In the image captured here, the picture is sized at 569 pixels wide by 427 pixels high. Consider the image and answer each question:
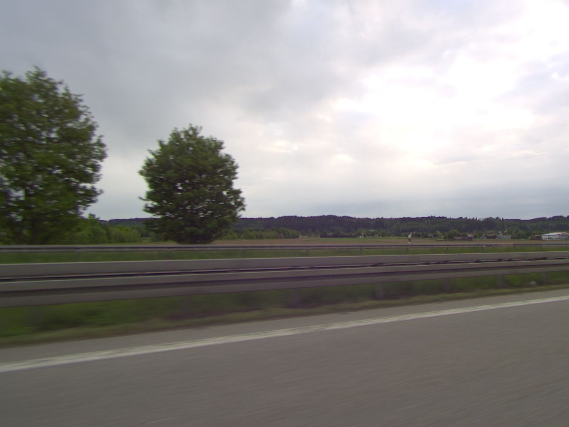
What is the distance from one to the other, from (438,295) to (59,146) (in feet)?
75.1

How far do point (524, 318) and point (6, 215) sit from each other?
24850 mm

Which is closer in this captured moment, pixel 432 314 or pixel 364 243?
pixel 432 314

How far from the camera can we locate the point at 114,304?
6.76 metres

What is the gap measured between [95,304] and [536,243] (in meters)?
37.8

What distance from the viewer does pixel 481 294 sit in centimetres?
875

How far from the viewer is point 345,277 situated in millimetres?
7754

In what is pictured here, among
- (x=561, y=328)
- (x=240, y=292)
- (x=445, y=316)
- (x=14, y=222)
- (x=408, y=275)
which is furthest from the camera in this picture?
(x=14, y=222)

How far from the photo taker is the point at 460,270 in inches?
359

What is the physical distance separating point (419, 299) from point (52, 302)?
246 inches

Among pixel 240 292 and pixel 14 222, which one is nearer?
pixel 240 292

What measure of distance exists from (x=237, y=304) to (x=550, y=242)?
123 ft

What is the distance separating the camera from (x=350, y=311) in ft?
22.9

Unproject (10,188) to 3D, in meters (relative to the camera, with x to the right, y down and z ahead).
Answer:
(-15.31, -1.33, 24.97)

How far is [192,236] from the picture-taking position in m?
27.5

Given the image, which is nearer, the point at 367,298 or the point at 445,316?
the point at 445,316

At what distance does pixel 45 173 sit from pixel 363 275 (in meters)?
21.1

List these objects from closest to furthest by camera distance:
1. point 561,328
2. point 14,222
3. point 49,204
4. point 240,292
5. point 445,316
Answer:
point 561,328, point 445,316, point 240,292, point 49,204, point 14,222

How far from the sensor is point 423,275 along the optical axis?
28.0ft

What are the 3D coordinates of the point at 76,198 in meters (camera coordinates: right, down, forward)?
(-11.72, -0.80, 24.69)

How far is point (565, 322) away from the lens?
6.17m

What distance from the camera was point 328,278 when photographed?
758cm

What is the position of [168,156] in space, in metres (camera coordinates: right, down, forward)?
(-6.94, -3.35, 26.00)
